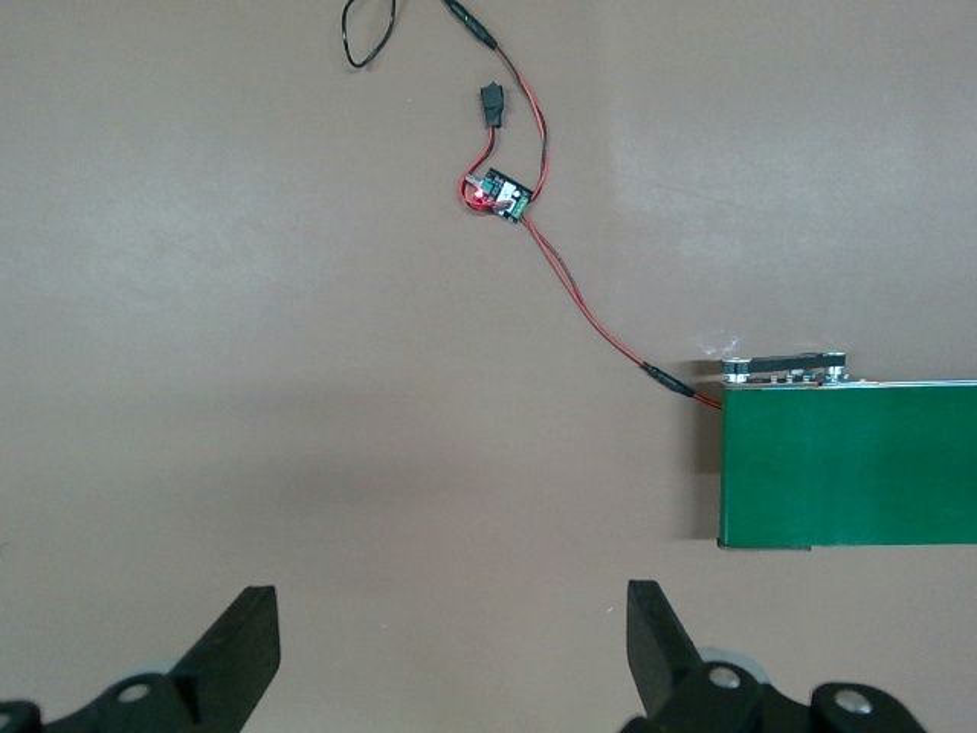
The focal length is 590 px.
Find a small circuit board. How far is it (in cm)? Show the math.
Location: (513, 197)
Endpoints: (480, 183), (524, 207)
Size in pixels = √((524 − 480)² + (207 − 183)²) = 50 px
Actual size ≈ 4.8 cm
Depth = focal length × actual size ÷ size in pixels = 590 × 4.8 ÷ 50 = 56.6 cm
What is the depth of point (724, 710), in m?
0.10
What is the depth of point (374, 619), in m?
0.66
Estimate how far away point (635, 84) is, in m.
0.56
